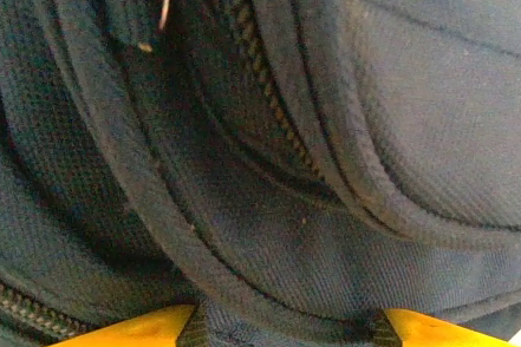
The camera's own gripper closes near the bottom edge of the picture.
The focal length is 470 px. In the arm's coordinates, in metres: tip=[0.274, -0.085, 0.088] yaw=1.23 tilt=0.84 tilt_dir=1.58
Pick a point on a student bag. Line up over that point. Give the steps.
Student bag: pixel (306, 228)
Spot straight below the gripper: (290, 330)
Offset right in the picture ≈ 0.001 m
Offset up in the picture ≈ 0.022 m
Picture right, in the arm's axes = (cos(yaw), sin(yaw)) = (cos(1.23), sin(1.23)) = (0.334, 0.942)
Picture up, in the arm's axes = (-sin(yaw), cos(yaw)) = (-0.942, 0.334)
Move = offset right * picture right + offset up * picture up = 0.001 * (0.334, 0.942) + 0.022 * (-0.942, 0.334) = (-0.020, 0.008) m
Goal = tip + move = (0.274, -0.085) + (-0.020, 0.008) = (0.254, -0.077) m
Distance to move = sqrt((-0.020)^2 + 0.008^2) = 0.022 m
Lined up before moving (within 0.02 m)? 0.022 >= 0.02, so no
